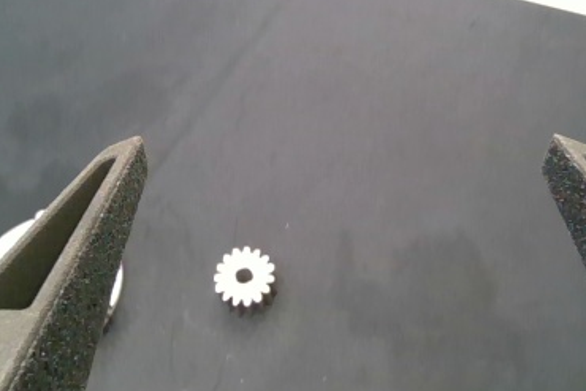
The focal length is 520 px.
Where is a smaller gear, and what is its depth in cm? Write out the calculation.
Position in the image: (244, 277)
Endpoints: (214, 280), (274, 280)
Size in pixels = 274 - 214 = 60 px
Real size ≈ 5.2 cm
Distance from the camera = focal length · real size / size in pixels = 520 · 5.2 / 60 = 45.1 cm
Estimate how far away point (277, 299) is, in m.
0.453
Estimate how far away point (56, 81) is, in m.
0.607
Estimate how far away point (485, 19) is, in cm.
63.2
